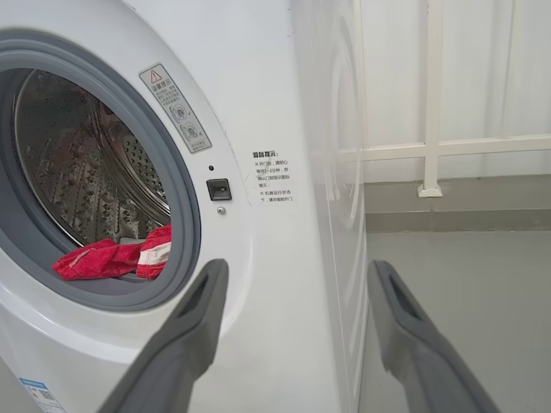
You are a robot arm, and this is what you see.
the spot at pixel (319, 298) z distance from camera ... 13.5 in
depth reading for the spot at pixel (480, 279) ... 31.4 in
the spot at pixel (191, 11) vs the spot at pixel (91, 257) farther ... the spot at pixel (91, 257)
